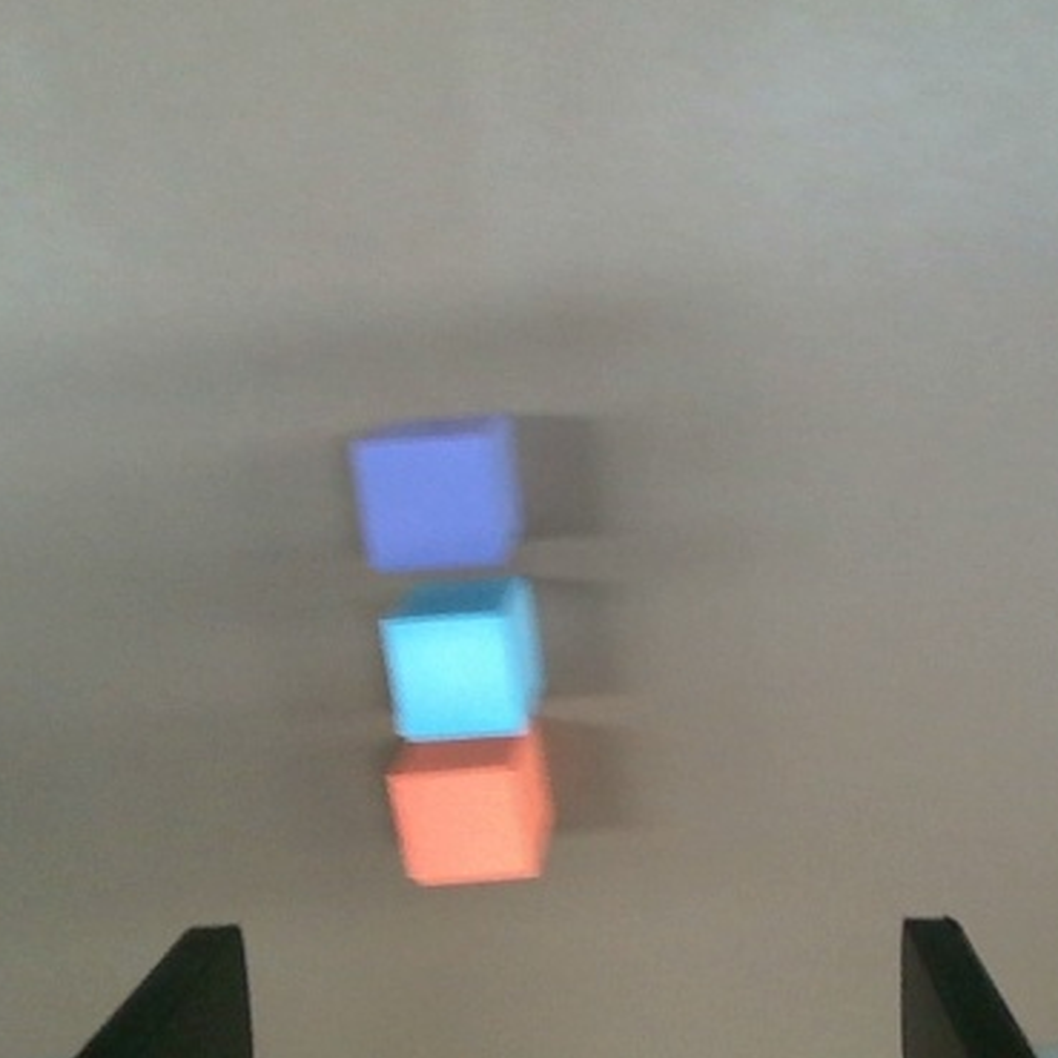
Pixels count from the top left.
1. Does the blue block located at (x=460, y=643) span less than 4.4 cm in width? Return JSON.
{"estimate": false}
2. where is the blue block located at (x=460, y=643) relative to the orange block located at (x=474, y=801) in camera left/right, up/down, forward/back terms? [cm] Use signs: + is right and down and forward. Return JSON.
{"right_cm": -0.4, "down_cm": -8.1, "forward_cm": -1.8}
